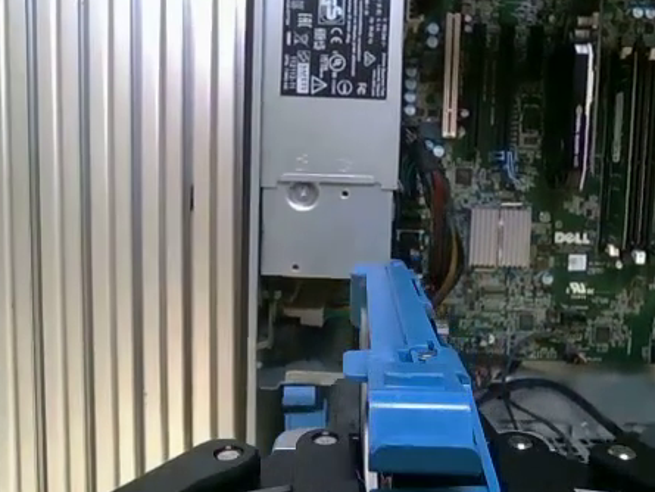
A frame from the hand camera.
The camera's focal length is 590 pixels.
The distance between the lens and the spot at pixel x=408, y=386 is 4.6 inches.
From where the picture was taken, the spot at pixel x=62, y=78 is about 18.4 inches away.
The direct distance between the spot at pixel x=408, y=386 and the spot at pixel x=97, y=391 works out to 17.3 inches.
